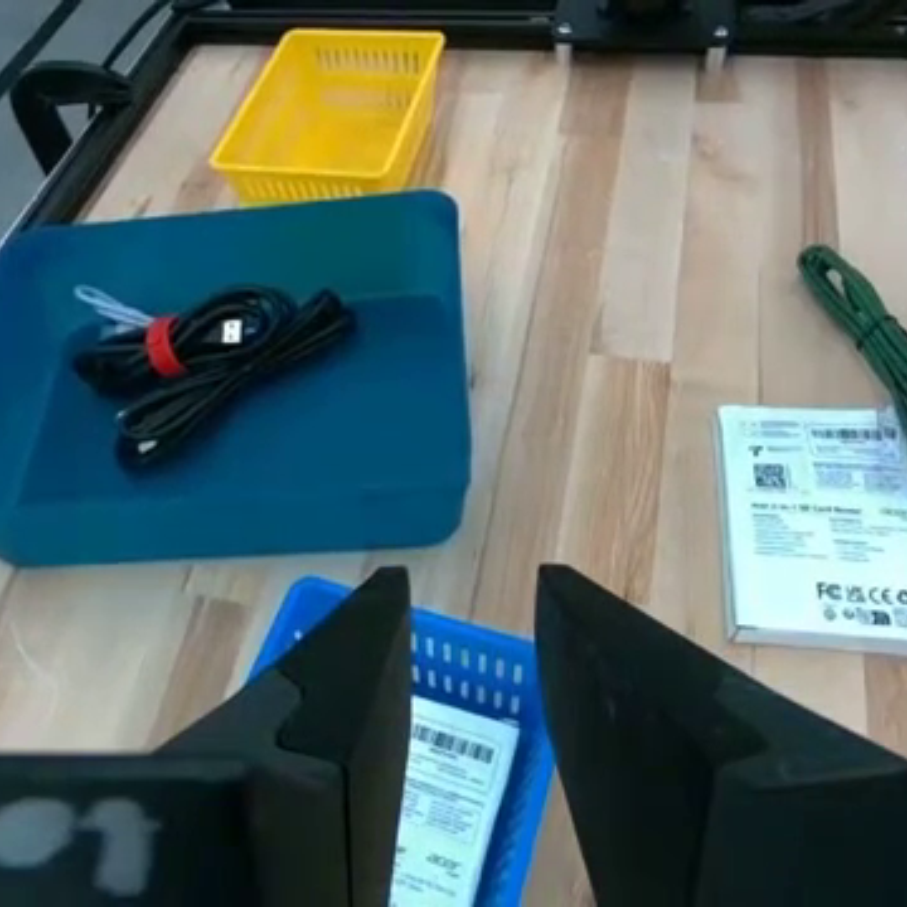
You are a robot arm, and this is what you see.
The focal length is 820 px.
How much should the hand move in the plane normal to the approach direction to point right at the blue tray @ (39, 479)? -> Left 21 cm and down 10 cm
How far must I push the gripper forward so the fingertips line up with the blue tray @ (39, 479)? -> ~31 cm
